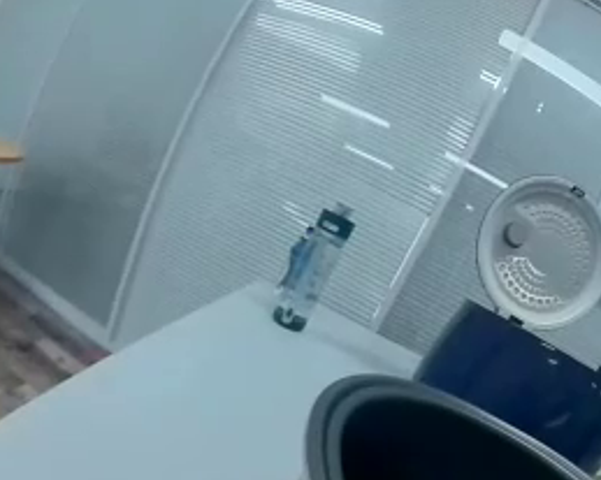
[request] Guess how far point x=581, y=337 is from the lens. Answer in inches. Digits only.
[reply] 41.6
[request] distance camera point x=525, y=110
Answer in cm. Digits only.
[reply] 116.5
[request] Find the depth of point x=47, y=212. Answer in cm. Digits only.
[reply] 171.0
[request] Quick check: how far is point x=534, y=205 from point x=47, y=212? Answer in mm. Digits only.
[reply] 2086
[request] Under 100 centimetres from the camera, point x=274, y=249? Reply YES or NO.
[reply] NO
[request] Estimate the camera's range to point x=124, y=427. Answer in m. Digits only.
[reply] 0.251
